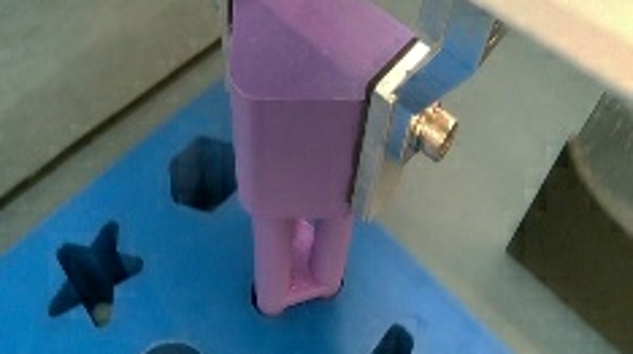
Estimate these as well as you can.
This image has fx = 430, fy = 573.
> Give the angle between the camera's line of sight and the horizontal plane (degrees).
47
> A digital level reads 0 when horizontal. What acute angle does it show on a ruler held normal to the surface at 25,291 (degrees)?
89
